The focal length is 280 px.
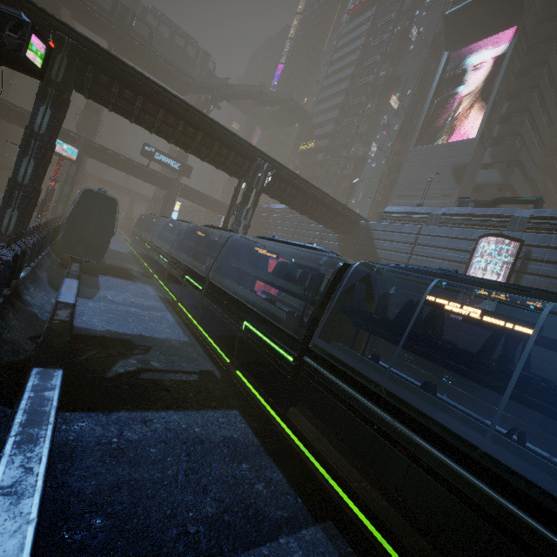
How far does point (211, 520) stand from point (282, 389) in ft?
11.6

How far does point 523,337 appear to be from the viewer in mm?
5926

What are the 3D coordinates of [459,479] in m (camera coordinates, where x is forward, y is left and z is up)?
(4.48, -2.91, -3.24)

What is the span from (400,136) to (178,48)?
52.8 meters

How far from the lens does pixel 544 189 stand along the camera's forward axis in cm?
3888

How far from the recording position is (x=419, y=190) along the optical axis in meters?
38.5

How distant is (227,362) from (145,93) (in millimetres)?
17225

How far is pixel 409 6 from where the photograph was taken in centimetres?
5147

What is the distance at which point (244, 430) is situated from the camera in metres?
8.57

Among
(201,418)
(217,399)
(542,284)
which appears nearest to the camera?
(201,418)

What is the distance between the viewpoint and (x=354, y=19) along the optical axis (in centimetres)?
5959

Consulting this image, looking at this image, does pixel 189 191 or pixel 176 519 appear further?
pixel 189 191

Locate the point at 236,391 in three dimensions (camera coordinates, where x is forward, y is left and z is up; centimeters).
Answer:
(1084, 164, -439)

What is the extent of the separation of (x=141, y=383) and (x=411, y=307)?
8.48 m

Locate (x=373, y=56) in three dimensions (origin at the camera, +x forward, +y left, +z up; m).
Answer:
(55.84, -19.11, 44.59)

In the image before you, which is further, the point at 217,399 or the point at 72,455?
the point at 217,399

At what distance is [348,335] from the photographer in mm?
9141

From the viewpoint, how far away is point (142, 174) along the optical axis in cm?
4431

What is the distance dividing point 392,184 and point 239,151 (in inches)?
1306

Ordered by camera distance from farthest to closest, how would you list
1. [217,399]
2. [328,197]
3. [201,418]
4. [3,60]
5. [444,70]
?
1. [444,70]
2. [328,197]
3. [3,60]
4. [217,399]
5. [201,418]

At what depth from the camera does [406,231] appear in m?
25.9

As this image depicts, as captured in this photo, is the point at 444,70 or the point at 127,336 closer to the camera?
the point at 127,336

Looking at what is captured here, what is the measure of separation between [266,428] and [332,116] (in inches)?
2410
